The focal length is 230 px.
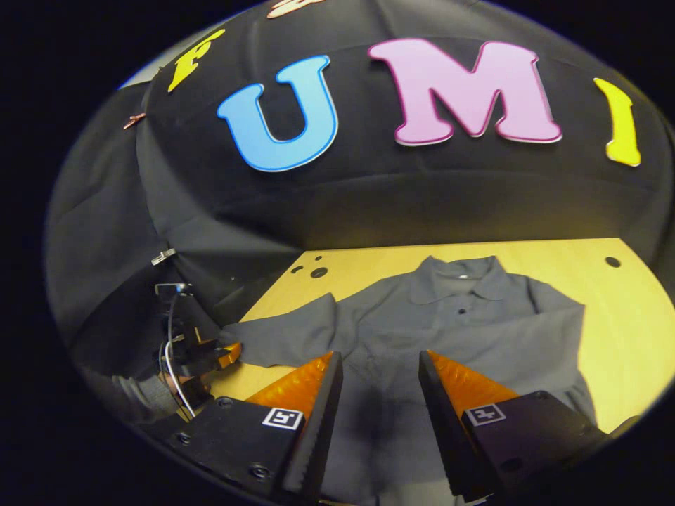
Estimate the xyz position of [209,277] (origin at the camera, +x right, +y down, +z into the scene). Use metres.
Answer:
(-0.477, 0.096, 0.736)

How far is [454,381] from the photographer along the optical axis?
0.088 m

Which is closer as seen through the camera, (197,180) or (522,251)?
(522,251)

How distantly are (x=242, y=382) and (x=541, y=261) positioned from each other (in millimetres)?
769

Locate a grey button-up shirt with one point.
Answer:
(463, 330)

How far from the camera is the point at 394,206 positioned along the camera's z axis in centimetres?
53.6

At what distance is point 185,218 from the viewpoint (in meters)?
0.663

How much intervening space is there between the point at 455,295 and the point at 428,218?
234 mm

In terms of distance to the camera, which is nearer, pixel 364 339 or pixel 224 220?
pixel 364 339

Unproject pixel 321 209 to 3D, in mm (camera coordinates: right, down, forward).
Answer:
(-45, -136, 607)

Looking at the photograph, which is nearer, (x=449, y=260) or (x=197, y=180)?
(x=449, y=260)

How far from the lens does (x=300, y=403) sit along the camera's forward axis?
0.085 metres

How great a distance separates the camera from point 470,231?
520mm

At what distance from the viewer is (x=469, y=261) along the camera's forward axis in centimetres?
48.5

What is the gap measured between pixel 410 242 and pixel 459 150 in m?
0.326

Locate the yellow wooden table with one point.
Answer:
(631, 330)

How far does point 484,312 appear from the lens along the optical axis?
1.135 ft

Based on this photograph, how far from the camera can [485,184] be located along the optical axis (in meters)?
0.401

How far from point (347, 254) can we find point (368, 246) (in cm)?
7.7
